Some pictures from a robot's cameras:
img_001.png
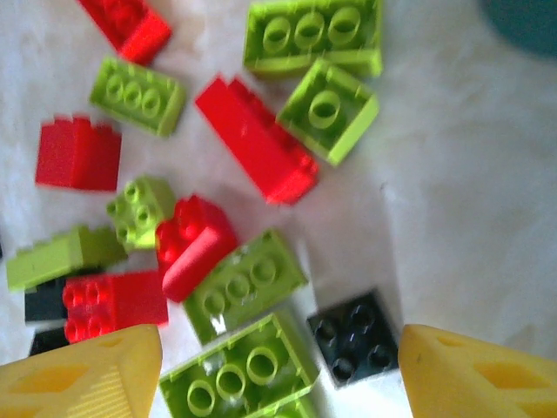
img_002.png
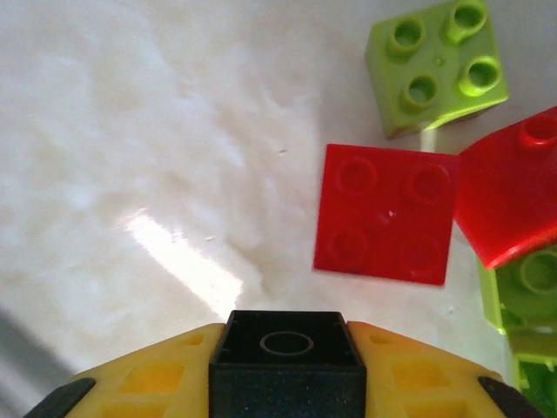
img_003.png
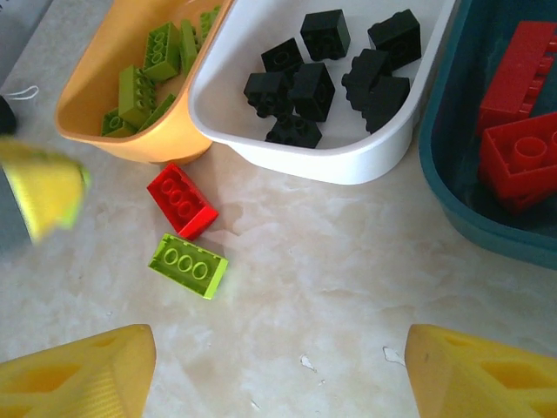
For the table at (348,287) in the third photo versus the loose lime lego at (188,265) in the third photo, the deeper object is the loose lime lego.
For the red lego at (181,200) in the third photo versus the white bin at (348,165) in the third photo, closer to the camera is the white bin.
